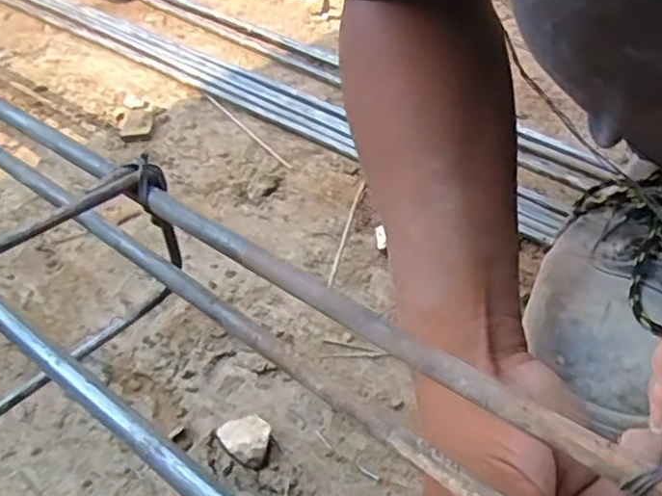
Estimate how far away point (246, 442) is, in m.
0.344
